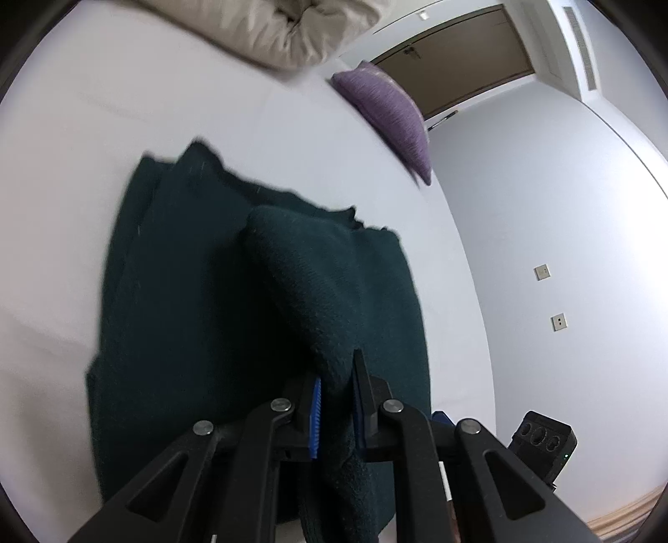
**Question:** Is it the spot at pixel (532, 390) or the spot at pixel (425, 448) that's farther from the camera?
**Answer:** the spot at pixel (532, 390)

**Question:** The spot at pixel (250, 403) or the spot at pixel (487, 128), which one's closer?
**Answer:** the spot at pixel (250, 403)

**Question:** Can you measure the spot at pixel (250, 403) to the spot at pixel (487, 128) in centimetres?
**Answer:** approximately 246.8 centimeters

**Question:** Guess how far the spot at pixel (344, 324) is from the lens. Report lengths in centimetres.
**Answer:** approximately 13.0 centimeters

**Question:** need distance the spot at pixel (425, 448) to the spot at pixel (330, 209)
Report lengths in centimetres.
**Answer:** approximately 24.4 centimeters

